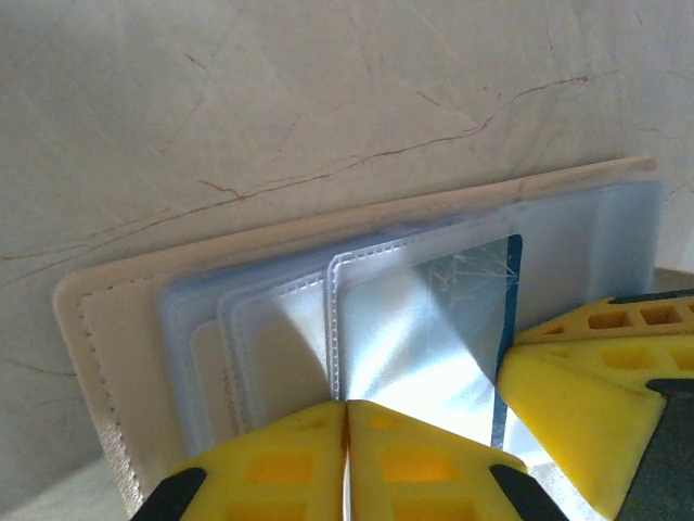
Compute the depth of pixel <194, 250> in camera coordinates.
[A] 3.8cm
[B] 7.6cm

B

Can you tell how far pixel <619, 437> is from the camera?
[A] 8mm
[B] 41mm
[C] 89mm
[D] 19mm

C

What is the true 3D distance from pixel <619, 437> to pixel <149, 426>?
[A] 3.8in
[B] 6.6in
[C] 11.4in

A

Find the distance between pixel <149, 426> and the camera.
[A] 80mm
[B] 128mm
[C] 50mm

A

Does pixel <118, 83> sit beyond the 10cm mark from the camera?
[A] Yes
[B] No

B

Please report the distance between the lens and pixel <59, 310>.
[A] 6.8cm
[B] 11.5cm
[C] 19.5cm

A

